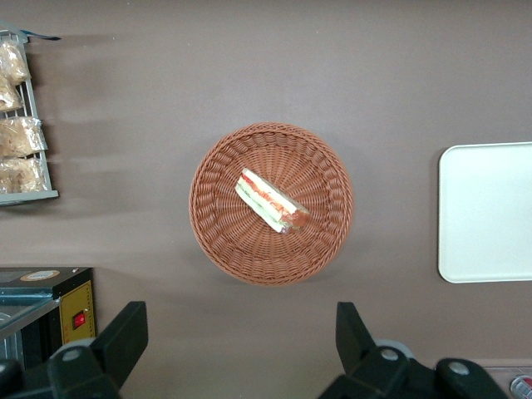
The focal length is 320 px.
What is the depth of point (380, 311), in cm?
64.4
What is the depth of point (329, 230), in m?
0.601
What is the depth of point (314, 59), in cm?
60.2
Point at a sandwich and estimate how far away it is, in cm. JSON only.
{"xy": [272, 200], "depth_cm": 52.5}
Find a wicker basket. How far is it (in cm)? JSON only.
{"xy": [218, 240], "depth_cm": 61.4}
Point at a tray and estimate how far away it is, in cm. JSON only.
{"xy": [487, 212], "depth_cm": 61.4}
